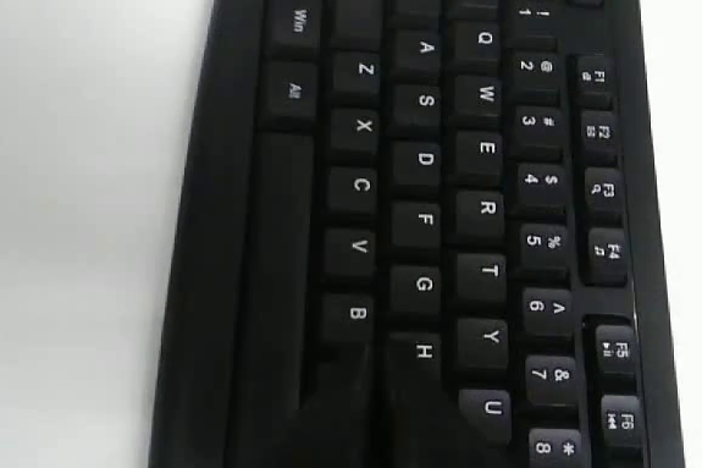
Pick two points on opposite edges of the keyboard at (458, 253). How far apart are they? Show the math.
True span: about 14.5 cm
Endpoints: (178, 227), (663, 273)
Span in the image = sqrt((663 - 178)^2 + (273 - 227)^2) = 487 px
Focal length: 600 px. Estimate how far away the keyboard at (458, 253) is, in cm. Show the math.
Distance from the camera = focal length * true span / span in the image = 600 * 14.5 / 487 = 17.9 cm
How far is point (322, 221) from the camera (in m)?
0.176
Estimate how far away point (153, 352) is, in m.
0.177
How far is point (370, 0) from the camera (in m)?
0.193
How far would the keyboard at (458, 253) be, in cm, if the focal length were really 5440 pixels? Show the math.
Distance from the camera = focal length * true span / span in the image = 5440 * 14.5 / 487 = 162.0 cm
